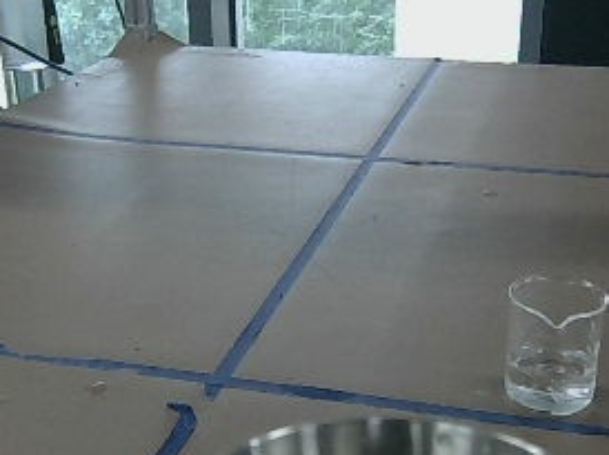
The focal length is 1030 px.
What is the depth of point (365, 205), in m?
0.807
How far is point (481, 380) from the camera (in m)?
0.563
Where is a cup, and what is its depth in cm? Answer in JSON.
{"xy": [565, 360], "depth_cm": 51.8}
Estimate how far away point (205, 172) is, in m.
0.883
